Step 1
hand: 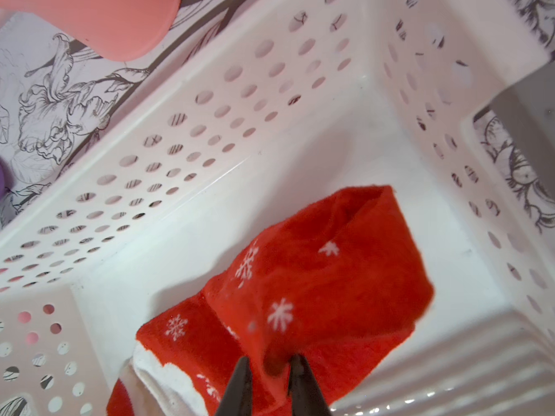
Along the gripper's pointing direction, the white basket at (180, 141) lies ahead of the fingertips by 2.9 inches.
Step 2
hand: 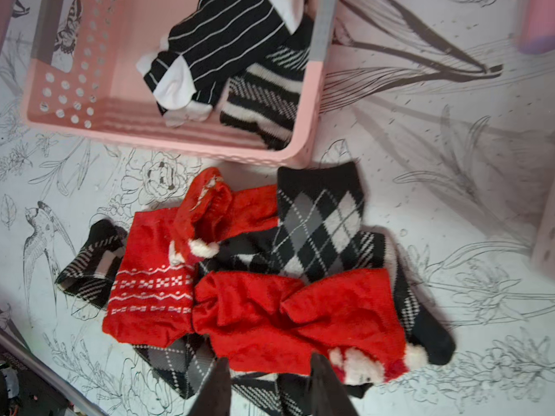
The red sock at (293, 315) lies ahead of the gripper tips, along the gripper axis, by 3.9 inches.
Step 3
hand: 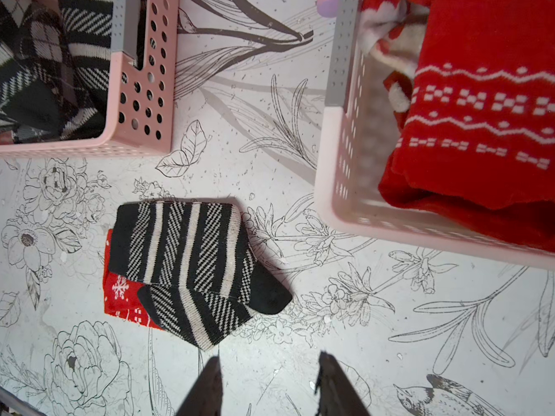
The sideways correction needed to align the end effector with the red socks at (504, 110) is 4.7 inches to the right.
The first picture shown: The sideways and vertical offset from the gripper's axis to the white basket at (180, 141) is 1.8 inches to the left and 2.2 inches up.
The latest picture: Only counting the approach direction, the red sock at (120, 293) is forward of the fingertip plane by 6.3 inches.
